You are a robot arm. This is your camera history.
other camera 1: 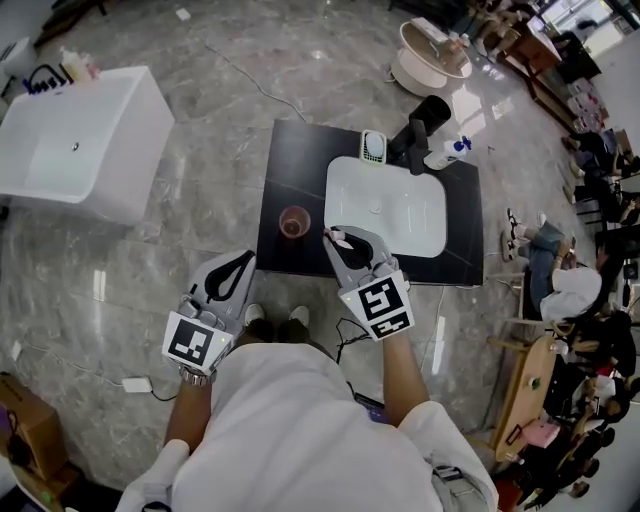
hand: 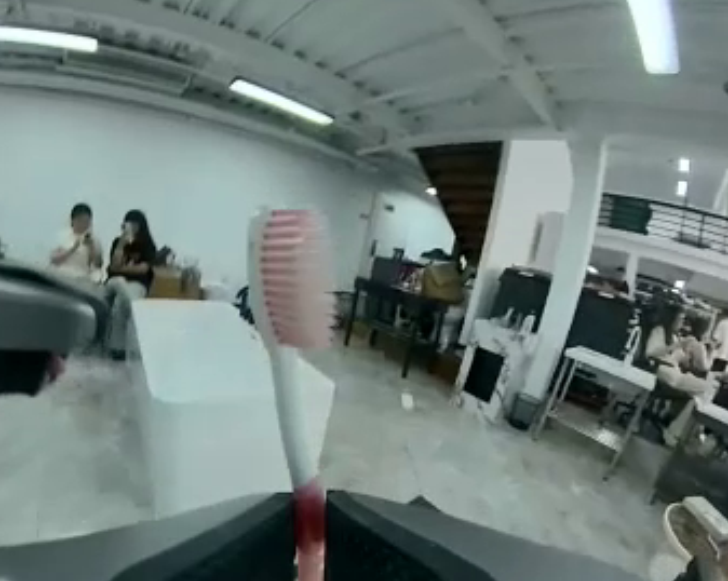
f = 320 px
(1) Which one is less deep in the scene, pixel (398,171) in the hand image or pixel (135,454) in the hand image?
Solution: pixel (135,454) in the hand image
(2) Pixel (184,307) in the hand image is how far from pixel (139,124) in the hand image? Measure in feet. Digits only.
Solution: 9.9
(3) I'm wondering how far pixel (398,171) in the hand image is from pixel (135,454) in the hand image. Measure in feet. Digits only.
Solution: 17.3
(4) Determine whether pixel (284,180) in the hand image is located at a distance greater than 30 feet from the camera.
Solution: No.
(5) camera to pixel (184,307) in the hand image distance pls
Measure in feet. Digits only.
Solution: 6.8
